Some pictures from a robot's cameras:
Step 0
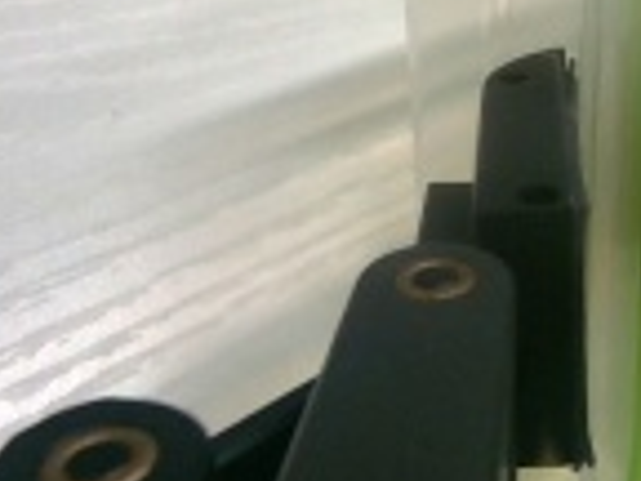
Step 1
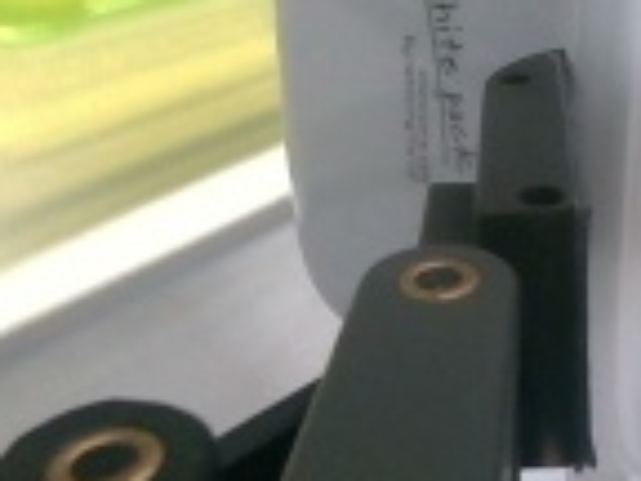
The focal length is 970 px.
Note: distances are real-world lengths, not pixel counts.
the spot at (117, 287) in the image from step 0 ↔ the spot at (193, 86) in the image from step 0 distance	7.7 centimeters.
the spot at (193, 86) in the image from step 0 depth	36.5 centimeters.
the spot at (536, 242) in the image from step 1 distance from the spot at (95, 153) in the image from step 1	17.3 centimeters.
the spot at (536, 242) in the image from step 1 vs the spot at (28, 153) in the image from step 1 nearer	The spot at (536, 242) in the image from step 1.
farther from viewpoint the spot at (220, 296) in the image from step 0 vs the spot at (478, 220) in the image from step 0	The spot at (220, 296) in the image from step 0.
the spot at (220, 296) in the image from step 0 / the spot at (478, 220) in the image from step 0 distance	27.2 centimeters.
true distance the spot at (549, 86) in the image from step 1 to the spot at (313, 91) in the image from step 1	7.5 centimeters.
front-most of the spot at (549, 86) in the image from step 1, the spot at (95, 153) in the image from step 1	The spot at (549, 86) in the image from step 1.
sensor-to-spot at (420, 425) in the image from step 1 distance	6.3 centimeters.
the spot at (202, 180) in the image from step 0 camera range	36.7 centimeters.
